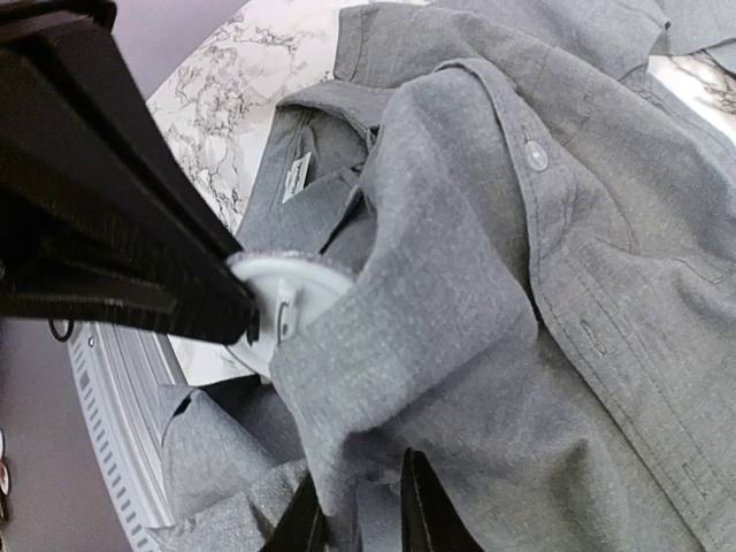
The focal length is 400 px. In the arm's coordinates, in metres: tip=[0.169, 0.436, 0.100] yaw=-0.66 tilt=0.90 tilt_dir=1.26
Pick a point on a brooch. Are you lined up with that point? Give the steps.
Brooch: at (289, 297)
Where the gripper would land, going straight down: (363, 474)
Error right in the picture ≈ 0.000 m
Error up in the picture ≈ 0.038 m
Picture right, in the arm's axes = (cos(yaw), sin(yaw)) = (cos(-0.66), sin(-0.66)) = (0.790, -0.613)
Picture up, in the arm's axes = (-sin(yaw), cos(yaw)) = (0.613, 0.790)
Move = error right * picture right + error up * picture up = 0.000 * (0.790, -0.613) + 0.038 * (0.613, 0.790) = (0.023, 0.030) m
New position = tip + move = (0.169, 0.436) + (0.023, 0.030) = (0.192, 0.466) m
Distance to move = sqrt(0.023^2 + 0.030^2) = 0.038 m
Lined up (within 0.02 m)? 0.038 >= 0.02, so no
